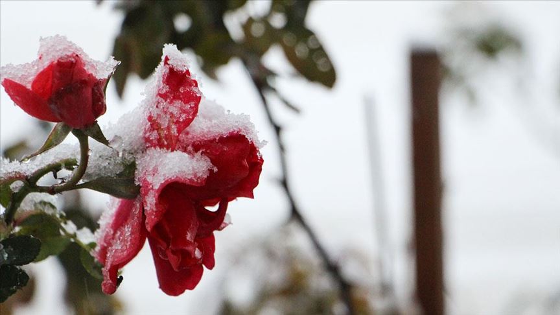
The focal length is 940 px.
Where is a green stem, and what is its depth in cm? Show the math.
Position in the image: (45, 171)
Endpoints: (4, 215), (89, 148)
Size in the image = sqrt((89 - 4)^2 + (215 - 148)^2) = 108 px
Physical size: about 3.4 cm
Distance from the camera = focal length * physical size / size in the image = 940 * 3.4 / 108 = 29.6 cm
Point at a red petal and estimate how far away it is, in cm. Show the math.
Position in the image: (120, 241)
Endpoints: (104, 291), (137, 198)
Size in the image = sqrt((137 - 104)^2 + (291 - 198)^2) = 99 px
Physical size: about 3.2 cm
Distance from the camera = focal length * physical size / size in the image = 940 * 3.2 / 99 = 30.4 cm
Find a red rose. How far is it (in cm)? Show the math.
Position in the image: (180, 183)
Endpoints: (161, 288), (182, 55)
Size in the image = sqrt((182 - 161)^2 + (288 - 55)^2) = 234 px
Physical size: about 7.4 cm
Distance from the camera = focal length * physical size / size in the image = 940 * 7.4 / 234 = 29.7 cm
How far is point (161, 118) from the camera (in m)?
0.297
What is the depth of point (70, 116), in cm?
28.5
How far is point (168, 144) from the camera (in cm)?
30.1
